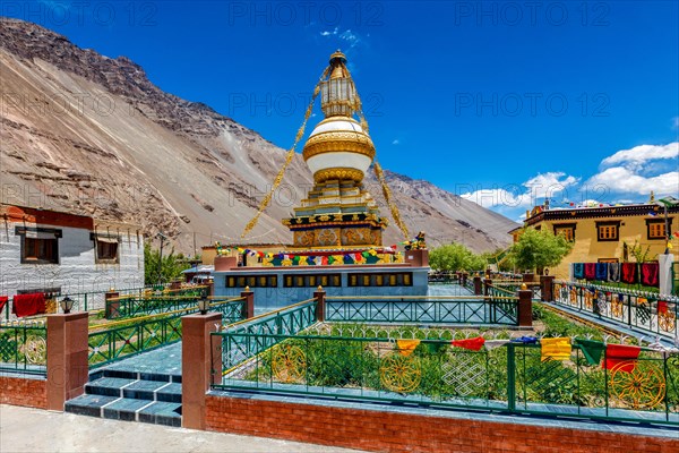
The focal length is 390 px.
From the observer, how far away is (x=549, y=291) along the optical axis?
19.9m

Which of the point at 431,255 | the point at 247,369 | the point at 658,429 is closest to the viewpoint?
the point at 658,429

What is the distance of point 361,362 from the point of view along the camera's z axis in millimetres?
7465

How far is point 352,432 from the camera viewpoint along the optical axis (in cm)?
639

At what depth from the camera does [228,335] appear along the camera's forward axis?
7.44 meters

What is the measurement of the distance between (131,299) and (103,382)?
33.8ft

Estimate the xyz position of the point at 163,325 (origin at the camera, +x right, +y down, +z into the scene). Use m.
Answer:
(-5.37, 3.02, 11.78)

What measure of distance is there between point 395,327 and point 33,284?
1908 cm

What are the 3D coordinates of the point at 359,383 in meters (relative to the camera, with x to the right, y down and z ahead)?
(0.39, 3.06, 7.53)

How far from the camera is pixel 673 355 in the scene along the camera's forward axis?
5.62 m

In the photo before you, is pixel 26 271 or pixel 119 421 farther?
pixel 26 271

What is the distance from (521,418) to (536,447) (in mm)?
413

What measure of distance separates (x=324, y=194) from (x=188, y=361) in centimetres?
1741

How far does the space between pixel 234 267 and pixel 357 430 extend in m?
15.4

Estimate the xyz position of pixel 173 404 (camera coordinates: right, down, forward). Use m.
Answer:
(-3.32, 3.57, 7.73)

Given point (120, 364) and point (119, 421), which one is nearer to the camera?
point (119, 421)

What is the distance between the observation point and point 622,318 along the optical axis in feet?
42.4

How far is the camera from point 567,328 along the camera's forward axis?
12078mm

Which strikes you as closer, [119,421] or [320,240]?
[119,421]

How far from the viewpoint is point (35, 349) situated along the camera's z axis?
9.37 meters

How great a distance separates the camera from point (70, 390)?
8094mm

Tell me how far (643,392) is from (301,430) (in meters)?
5.46

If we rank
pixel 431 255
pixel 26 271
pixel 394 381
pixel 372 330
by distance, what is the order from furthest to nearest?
1. pixel 431 255
2. pixel 26 271
3. pixel 372 330
4. pixel 394 381
